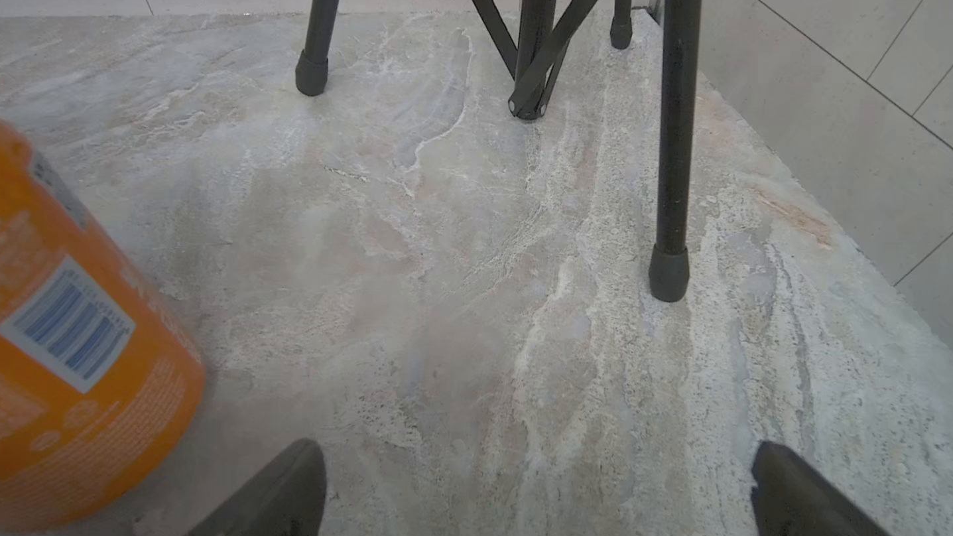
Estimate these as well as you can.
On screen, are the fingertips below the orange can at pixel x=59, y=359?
yes
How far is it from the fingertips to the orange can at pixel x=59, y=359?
4.7 inches
